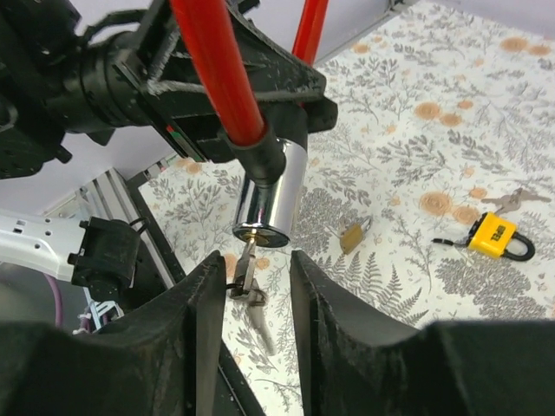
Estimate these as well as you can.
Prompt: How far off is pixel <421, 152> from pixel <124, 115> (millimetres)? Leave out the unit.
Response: 462

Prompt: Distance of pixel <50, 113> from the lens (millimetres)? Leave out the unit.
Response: 251

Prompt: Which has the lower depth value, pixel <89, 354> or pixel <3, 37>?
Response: pixel <89, 354>

